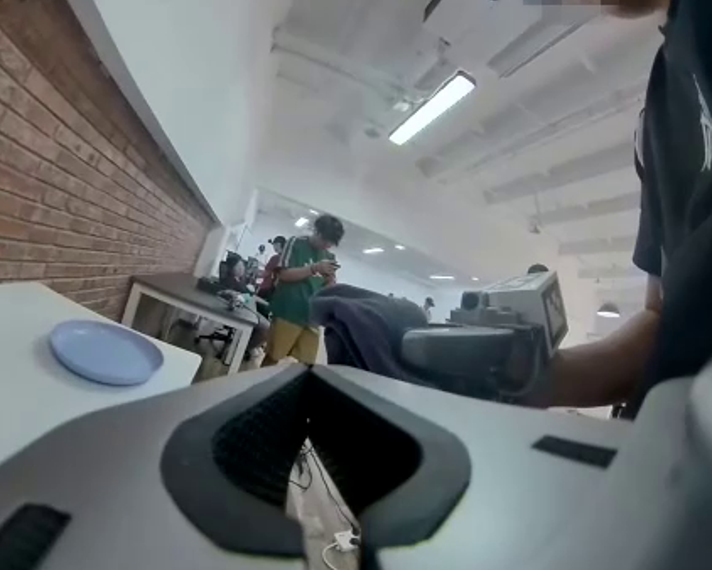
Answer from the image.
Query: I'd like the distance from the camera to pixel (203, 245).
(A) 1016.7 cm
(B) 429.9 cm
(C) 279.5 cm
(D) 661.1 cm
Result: (C)
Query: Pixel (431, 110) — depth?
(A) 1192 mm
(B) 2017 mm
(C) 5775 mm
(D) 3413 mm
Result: (B)
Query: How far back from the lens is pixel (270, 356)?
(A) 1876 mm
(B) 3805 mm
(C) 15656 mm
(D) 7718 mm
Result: (A)
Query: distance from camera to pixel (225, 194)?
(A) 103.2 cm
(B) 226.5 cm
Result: (B)
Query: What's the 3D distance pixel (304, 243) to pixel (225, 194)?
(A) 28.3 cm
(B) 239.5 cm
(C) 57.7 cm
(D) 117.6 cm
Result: (D)
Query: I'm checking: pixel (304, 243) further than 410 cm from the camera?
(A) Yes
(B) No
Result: (B)
